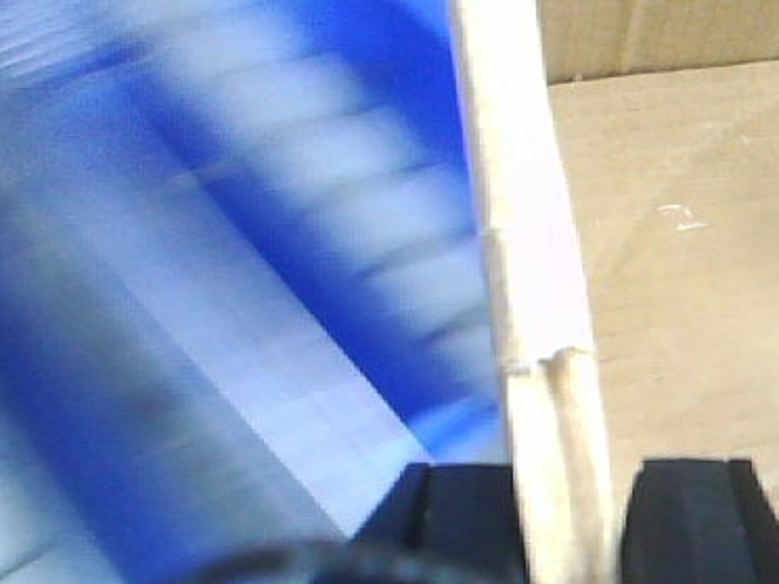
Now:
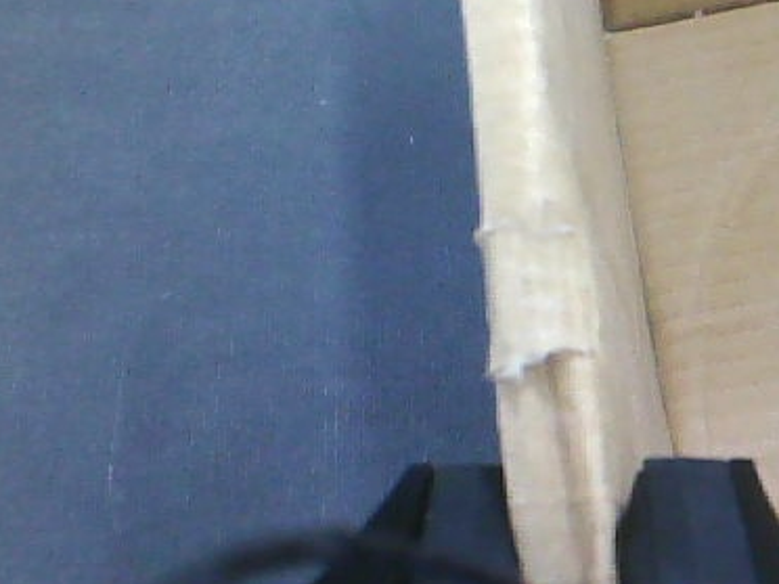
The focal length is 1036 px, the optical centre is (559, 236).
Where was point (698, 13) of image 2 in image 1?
[578, 77]
